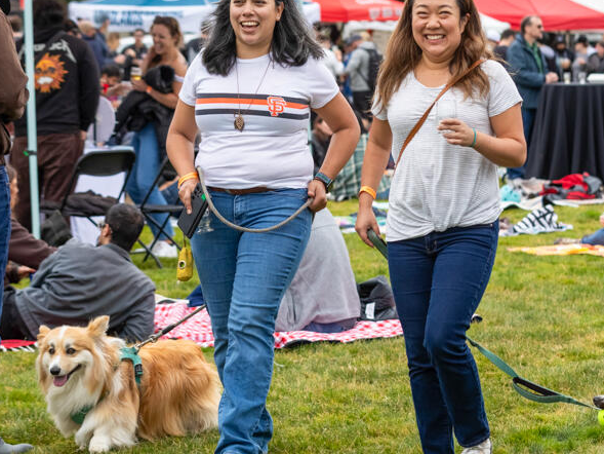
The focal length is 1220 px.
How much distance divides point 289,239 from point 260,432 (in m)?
0.84

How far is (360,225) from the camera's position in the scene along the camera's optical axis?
13.7ft

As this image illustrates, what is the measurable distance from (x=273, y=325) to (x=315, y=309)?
2917mm

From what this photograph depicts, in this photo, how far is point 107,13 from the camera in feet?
76.5

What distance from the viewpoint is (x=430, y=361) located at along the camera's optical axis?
13.4 ft

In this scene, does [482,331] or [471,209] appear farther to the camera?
[482,331]

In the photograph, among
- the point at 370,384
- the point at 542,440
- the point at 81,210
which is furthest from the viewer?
the point at 81,210

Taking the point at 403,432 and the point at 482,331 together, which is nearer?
the point at 403,432

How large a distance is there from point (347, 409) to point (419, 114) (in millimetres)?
1978

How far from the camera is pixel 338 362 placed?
6530mm

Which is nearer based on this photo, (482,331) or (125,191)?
(482,331)

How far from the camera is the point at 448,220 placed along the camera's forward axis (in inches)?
155

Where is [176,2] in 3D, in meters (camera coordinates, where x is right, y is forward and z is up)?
(-2.22, 21.78, 3.98)

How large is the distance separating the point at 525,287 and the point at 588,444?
148 inches

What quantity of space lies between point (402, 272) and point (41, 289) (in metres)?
3.42

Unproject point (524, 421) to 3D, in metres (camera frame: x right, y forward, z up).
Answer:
(0.96, 5.20, -0.84)

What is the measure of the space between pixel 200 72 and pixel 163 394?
5.02 feet

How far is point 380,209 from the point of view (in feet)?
43.2

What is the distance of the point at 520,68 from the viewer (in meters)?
14.4

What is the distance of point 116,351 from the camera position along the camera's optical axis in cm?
511

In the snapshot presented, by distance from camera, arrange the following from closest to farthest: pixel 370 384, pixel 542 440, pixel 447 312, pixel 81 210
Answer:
pixel 447 312 → pixel 542 440 → pixel 370 384 → pixel 81 210

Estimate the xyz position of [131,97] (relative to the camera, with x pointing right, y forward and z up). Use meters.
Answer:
(-1.40, 10.15, 1.07)

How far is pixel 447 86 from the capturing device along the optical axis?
3983mm
